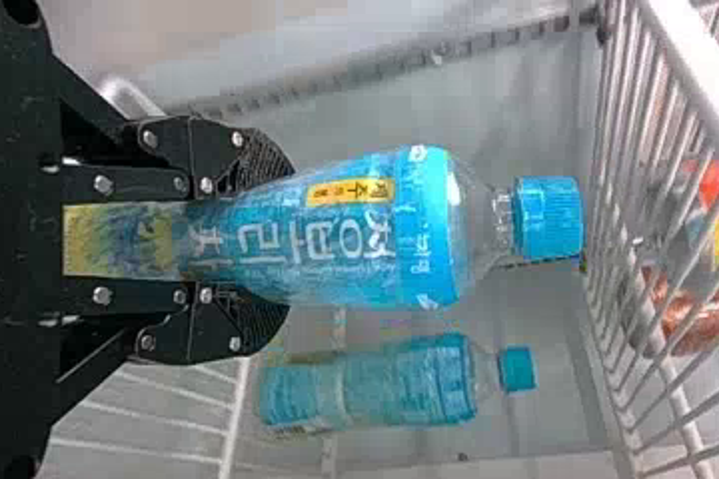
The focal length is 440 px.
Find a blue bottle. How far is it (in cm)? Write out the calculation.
Position in the image: (418, 384)
Edge pixels: (261, 391), (534, 373)
Span in pixels = sqrt((534 - 261)^2 + (391 - 373)^2) = 274 px
True span: about 19.7 cm
Distance from the camera = focal length * true span / span in pixels = 440 * 19.7 / 274 = 31.6 cm
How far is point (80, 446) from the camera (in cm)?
19.5
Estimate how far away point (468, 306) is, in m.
0.49
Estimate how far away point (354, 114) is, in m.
0.30
